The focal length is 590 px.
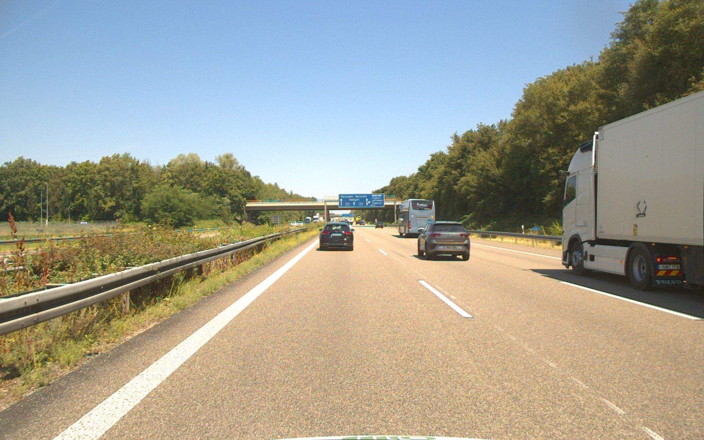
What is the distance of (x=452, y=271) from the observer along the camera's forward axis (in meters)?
18.6

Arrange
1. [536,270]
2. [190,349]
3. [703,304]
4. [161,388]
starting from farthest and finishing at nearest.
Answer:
1. [536,270]
2. [703,304]
3. [190,349]
4. [161,388]

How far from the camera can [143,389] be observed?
5.38 meters

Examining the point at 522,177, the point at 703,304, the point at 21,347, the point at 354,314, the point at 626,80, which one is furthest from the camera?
the point at 522,177

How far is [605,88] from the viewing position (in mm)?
44584

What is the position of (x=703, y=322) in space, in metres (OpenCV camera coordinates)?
(5.40, 1.58, 9.24)

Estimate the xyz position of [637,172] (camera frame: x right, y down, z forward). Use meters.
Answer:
(6.64, -0.98, 14.03)

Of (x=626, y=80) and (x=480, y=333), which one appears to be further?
(x=626, y=80)

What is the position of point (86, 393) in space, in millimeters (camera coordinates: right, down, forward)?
(-2385, 1485, 5205)

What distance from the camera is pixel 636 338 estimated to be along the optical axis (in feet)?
26.0

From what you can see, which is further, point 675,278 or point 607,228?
point 607,228

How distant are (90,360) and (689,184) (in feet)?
37.1

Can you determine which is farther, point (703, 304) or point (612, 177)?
point (612, 177)

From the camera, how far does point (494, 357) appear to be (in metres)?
6.79

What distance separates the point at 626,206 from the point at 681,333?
6705 mm

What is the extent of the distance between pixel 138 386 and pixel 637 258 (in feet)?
40.2

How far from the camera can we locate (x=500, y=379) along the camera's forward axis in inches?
229

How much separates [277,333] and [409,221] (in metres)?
46.4

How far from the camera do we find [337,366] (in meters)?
6.25

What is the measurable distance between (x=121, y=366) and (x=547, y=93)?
52.7 m

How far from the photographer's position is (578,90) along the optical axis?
4993cm

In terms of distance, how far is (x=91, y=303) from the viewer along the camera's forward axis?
6981mm

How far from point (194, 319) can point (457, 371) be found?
15.4 feet
